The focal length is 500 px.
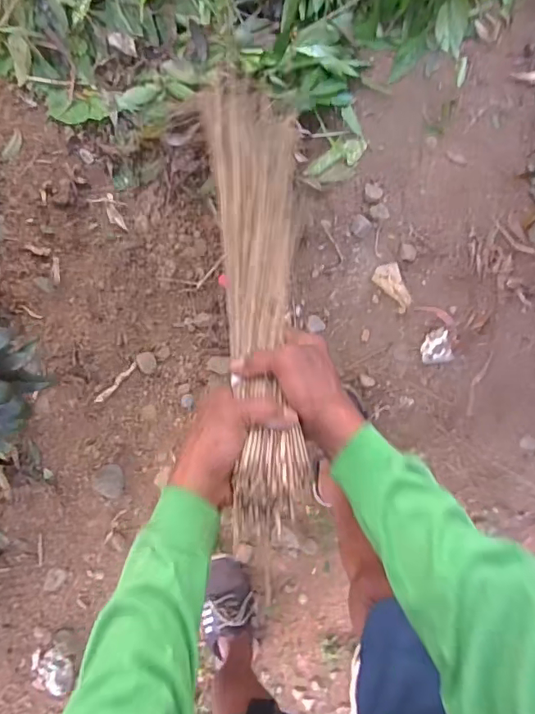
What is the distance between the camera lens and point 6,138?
1.051 metres

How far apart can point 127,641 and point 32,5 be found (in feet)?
3.711

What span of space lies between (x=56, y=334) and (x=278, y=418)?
800 mm

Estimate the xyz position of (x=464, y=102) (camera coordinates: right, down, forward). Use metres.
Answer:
(0.398, -0.517, 0.993)

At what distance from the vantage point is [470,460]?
1067mm

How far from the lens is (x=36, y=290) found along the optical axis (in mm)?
1060

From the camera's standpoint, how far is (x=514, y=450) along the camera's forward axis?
106.9cm

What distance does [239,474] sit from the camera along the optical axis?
1.329ft

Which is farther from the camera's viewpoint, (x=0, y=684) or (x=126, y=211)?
(x=0, y=684)

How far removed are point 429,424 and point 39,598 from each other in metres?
0.952

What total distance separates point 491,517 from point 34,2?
1.408 m

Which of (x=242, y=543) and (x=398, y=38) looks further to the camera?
(x=242, y=543)

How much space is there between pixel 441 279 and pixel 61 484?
36.93 inches

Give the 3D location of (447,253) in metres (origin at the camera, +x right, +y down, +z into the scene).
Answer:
(0.376, -0.218, 1.040)

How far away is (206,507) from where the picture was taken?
0.395 meters

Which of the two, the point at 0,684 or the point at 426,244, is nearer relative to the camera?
the point at 426,244

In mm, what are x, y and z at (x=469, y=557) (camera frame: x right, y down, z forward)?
(143, 142, 363)

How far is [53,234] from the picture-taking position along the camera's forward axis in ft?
3.477

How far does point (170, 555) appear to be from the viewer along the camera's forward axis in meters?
0.361

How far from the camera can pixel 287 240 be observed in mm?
611

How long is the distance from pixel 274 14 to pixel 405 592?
95.6 centimetres
